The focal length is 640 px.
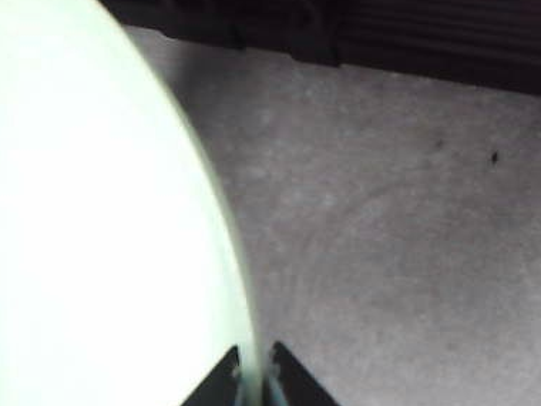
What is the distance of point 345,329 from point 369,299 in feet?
0.060

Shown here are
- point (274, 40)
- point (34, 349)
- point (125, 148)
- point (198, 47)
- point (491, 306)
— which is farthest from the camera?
point (198, 47)

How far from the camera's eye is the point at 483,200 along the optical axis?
11.18 inches

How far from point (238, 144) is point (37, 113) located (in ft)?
0.578

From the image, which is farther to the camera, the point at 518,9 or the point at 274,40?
the point at 274,40

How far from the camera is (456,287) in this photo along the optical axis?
284 mm

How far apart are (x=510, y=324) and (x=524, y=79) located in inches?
4.06

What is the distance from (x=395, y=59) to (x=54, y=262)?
0.186 metres

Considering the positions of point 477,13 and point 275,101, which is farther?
point 275,101

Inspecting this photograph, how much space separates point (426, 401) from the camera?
11.15 inches

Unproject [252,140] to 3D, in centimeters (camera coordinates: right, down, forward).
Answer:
(-0.9, -3.2, 32.6)

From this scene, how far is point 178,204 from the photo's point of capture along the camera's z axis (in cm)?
14.2

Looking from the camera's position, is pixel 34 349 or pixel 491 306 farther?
pixel 491 306

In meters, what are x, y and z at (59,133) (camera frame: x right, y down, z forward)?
(-0.051, -0.017, 0.156)

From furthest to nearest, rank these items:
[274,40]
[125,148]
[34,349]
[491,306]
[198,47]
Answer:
1. [198,47]
2. [274,40]
3. [491,306]
4. [34,349]
5. [125,148]

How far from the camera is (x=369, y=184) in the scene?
0.302 metres

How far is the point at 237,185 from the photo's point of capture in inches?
12.87

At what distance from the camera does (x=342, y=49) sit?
297 mm

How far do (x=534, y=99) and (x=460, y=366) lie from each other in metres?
0.120

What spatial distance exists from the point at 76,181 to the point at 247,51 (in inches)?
7.57

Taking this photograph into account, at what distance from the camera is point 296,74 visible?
0.321m

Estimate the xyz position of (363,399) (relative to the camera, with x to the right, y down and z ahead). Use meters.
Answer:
(0.043, 0.091, 0.293)

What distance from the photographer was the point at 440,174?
11.47 inches
